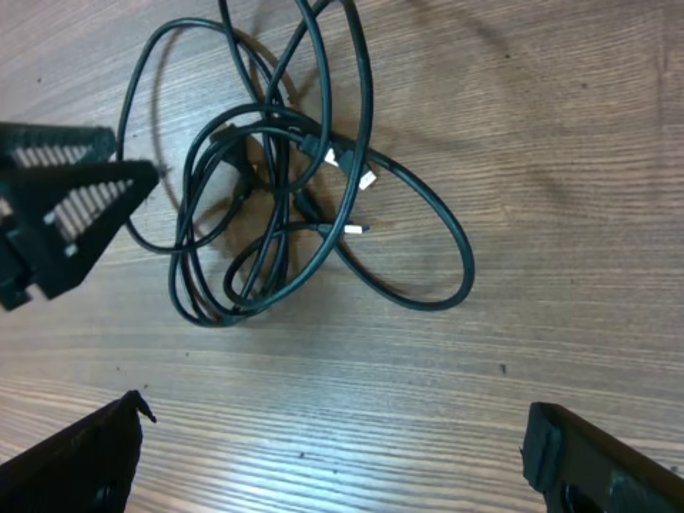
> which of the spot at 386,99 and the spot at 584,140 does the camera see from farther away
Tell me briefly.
It would be the spot at 386,99.
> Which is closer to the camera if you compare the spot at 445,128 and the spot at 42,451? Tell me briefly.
The spot at 42,451 is in front.
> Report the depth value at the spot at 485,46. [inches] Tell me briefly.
Close to 10.2 in.
